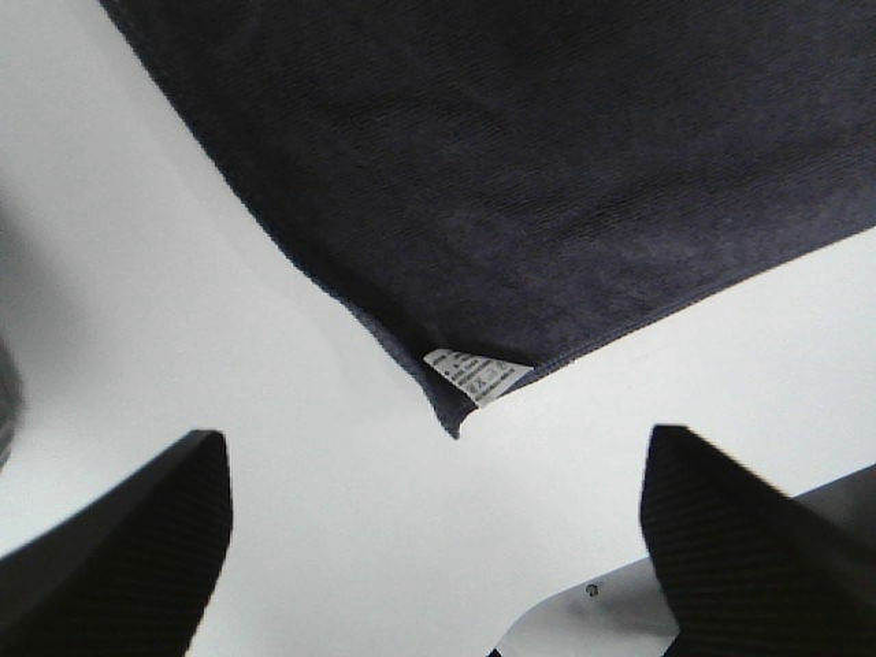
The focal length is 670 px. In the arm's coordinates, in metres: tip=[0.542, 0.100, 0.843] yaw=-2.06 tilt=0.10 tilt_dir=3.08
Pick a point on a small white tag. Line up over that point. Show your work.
Small white tag: at (482, 377)
Going straight down, the gripper lands at: (417, 250)
Error right in the picture ≈ 0.023 m
Error up in the picture ≈ -0.042 m
Picture right, in the arm's axes = (cos(yaw), sin(yaw)) = (cos(-2.06), sin(-2.06)) = (-0.470, -0.883)
Picture up, in the arm's axes = (-sin(yaw), cos(yaw)) = (0.883, -0.470)
Move = error right × picture right + error up × picture up = 0.023 × (-0.470, -0.883) + (-0.042) × (0.883, -0.470) = (-0.048, -0.001) m
New position = tip + move = (0.542, 0.100) + (-0.048, -0.001) = (0.494, 0.099) m
Length of the move = √((-0.048)² + (-0.001)²) = 0.048 m
Lined up before the move (within 0.02 m)? 0.048 ≥ 0.02, so no
